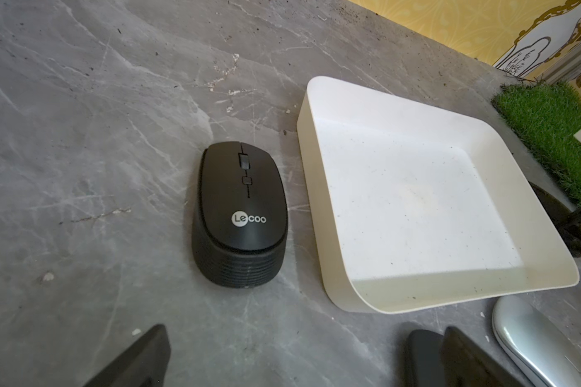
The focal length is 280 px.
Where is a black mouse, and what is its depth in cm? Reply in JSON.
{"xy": [238, 237], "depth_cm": 15.7}
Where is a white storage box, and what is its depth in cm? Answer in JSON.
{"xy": [435, 230], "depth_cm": 27.4}
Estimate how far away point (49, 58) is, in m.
0.195
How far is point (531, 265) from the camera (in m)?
0.302
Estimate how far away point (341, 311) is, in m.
0.193
